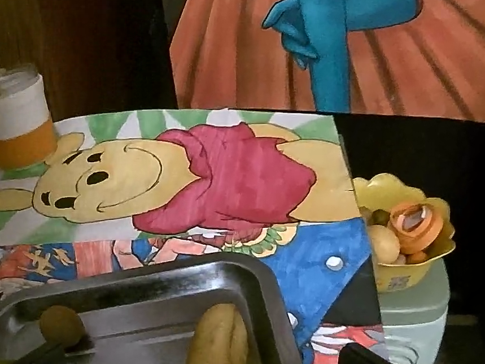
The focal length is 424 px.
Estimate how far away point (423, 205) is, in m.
0.546
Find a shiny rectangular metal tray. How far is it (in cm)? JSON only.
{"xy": [271, 308], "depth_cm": 23.8}
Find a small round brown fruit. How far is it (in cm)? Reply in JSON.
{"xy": [61, 325], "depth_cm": 24.6}
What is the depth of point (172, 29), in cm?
62.0
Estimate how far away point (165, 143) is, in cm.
43.9
